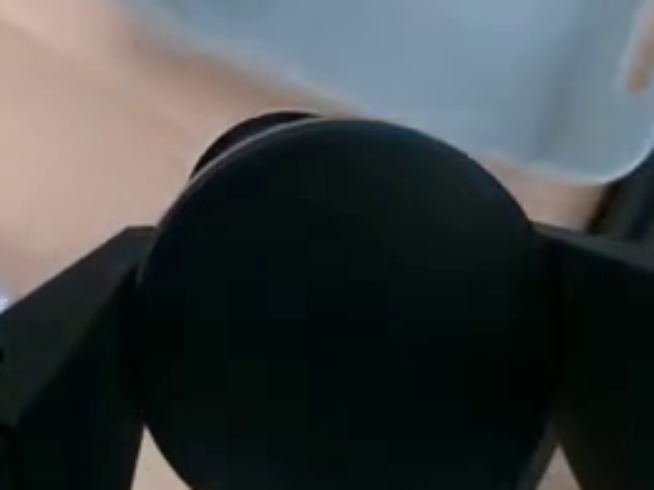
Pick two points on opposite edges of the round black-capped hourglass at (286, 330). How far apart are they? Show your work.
Real span ≈ 4.5 cm
Edge pixels: (135, 323), (555, 344)
Apparent span = √((555 - 135)² + (344 - 323)²) = 421 px
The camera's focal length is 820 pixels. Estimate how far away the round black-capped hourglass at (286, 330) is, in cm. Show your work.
Depth = focal length · real span / apparent span = 820 · 4.5 / 421 = 8.8 cm
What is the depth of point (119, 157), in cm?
31.3
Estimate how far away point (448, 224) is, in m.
0.09
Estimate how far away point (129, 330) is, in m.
0.09
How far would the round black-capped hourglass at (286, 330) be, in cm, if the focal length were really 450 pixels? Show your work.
Depth = focal length · real span / apparent span = 450 · 4.5 / 421 = 4.8 cm
